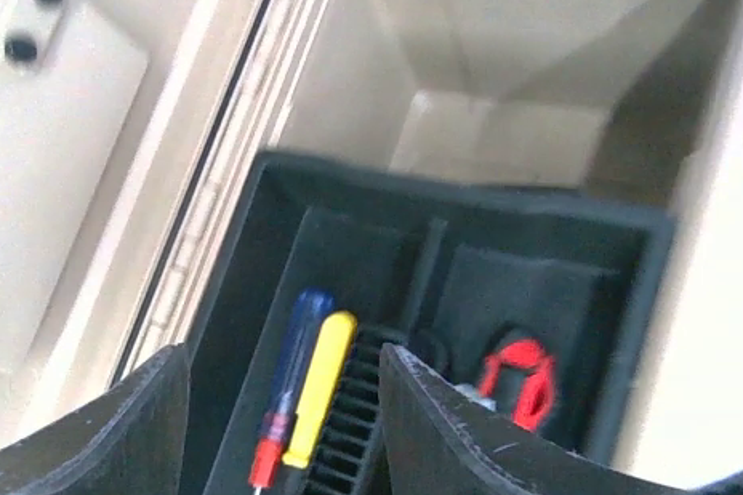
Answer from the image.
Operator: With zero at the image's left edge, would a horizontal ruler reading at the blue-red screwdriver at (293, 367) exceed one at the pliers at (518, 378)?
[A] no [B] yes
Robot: A
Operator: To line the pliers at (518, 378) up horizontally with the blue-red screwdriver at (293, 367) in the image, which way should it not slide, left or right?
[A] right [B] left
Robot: A
